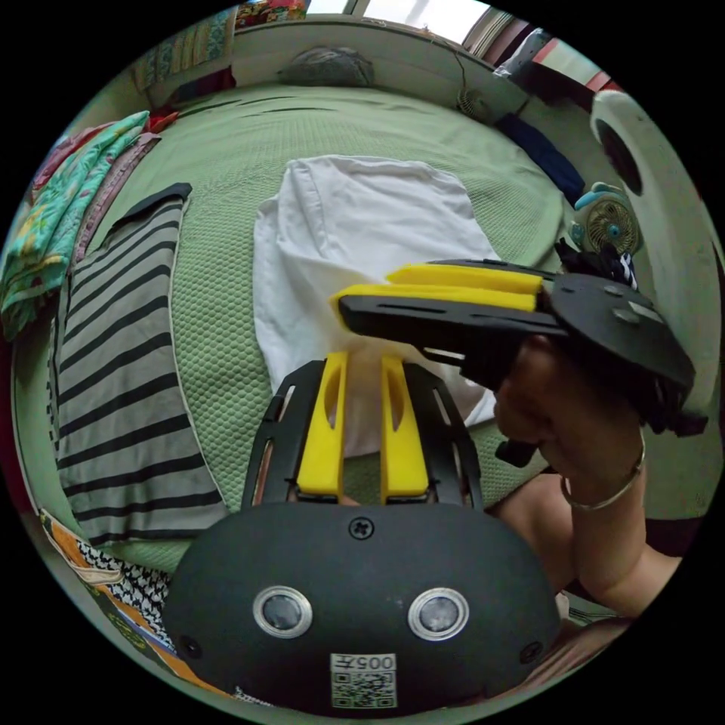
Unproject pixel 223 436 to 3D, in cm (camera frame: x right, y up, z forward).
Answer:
(-13.0, -6.3, 16.2)

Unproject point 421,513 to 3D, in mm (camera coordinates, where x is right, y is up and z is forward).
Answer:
(16, -41, 50)

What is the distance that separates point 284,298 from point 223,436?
0.457 ft

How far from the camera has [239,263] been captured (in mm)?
182

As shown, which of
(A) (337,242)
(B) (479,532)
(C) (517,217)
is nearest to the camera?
(B) (479,532)

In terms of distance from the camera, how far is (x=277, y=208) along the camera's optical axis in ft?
0.612

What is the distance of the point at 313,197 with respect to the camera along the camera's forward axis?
0.183m

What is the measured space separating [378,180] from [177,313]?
303 millimetres

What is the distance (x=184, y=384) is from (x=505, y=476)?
1.289ft

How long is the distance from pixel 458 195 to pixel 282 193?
0.281 meters

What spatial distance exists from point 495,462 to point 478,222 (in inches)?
15.19

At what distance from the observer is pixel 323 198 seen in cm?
19.0

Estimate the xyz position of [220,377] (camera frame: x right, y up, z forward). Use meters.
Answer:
(-0.131, -0.009, 0.166)

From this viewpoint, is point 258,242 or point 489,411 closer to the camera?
point 258,242

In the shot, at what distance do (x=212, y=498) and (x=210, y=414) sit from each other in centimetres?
8.0

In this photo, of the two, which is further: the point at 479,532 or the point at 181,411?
the point at 181,411

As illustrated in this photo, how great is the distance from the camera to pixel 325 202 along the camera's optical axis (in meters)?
0.193

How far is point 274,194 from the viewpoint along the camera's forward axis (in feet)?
0.681

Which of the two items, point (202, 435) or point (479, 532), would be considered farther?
point (202, 435)

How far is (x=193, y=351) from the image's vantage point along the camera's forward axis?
161 mm

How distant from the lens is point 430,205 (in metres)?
0.248

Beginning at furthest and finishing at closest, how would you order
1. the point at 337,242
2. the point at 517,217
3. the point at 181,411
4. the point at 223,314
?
the point at 517,217 → the point at 337,242 → the point at 223,314 → the point at 181,411

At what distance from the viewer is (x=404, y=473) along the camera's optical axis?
2.61 inches
